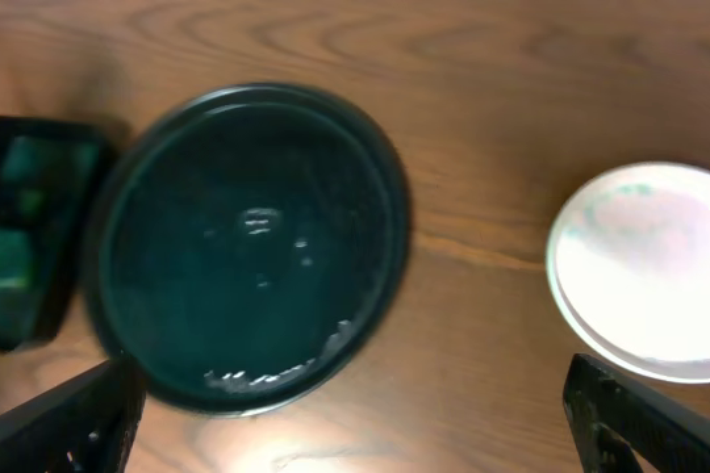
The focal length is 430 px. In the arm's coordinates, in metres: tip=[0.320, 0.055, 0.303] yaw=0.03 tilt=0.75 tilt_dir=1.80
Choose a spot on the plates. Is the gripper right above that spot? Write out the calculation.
Plates: pixel (663, 268)
Going straight down, the gripper lands at: (411, 374)
Error right in the picture ≈ 0.223 m
Error up in the picture ≈ 0.088 m
Picture right, in the arm's axes = (cos(yaw), sin(yaw)) = (cos(0.03), sin(0.03)) = (1.000, 0.030)
Picture up, in the arm's axes = (-sin(yaw), cos(yaw)) = (-0.030, 1.000)
Move = error right · picture right + error up · picture up = 0.223 · (1.000, 0.030) + 0.088 · (-0.030, 1.000) = (0.220, 0.095) m
Goal = tip + move = (0.320, 0.055) + (0.220, 0.095) = (0.540, 0.150) m
Distance to move = √(0.220² + 0.095²) = 0.240 m
Lined up (within 0.02 m)? 0.240 ≥ 0.02, so no
